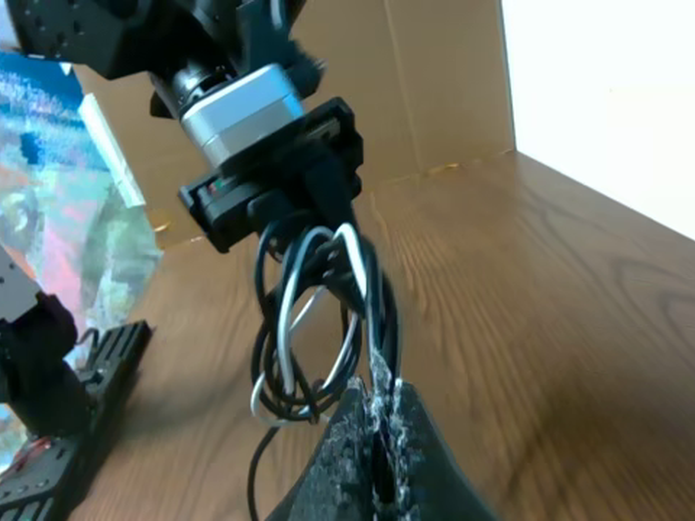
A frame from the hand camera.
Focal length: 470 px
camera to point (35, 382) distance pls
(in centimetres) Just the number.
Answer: 47.1
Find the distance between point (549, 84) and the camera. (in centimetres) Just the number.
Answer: 80.7
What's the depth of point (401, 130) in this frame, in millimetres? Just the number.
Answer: 991
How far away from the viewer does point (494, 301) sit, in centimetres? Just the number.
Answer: 55.7
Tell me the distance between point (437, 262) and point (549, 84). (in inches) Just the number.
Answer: 16.0
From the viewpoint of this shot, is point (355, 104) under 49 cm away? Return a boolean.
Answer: false
